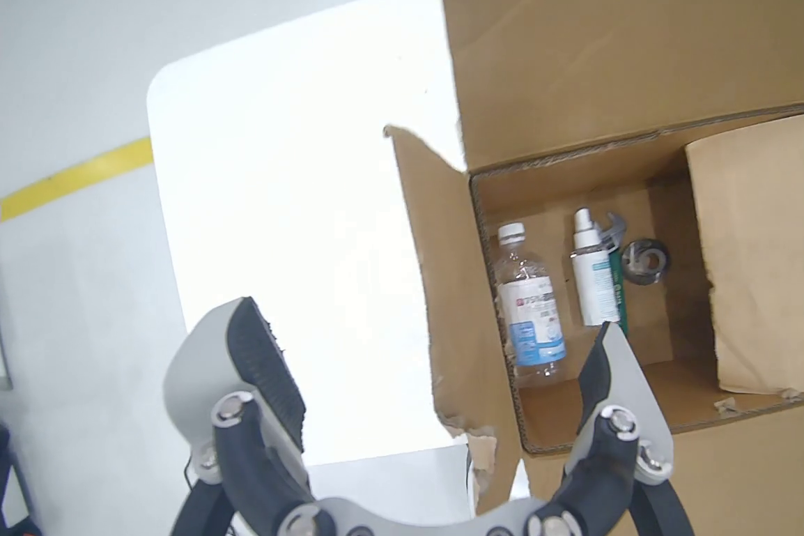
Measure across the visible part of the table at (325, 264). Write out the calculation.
Real size: about 59.0 cm
Edge pixels: (289, 22), (355, 458)
Size in the image = sqrt((355 - 289)^2 + (458 - 22)^2) = 441 px
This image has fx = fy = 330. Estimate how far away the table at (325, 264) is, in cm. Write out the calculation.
Distance from the camera = focal length * real size / size in the image = 330 * 59.0 / 441 = 44.1 cm
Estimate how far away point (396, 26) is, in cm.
41.0
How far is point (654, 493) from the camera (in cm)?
7.7
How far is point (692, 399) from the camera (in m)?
0.28
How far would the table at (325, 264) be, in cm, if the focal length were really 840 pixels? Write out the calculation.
Distance from the camera = focal length * real size / size in the image = 840 * 59.0 / 441 = 112.4 cm
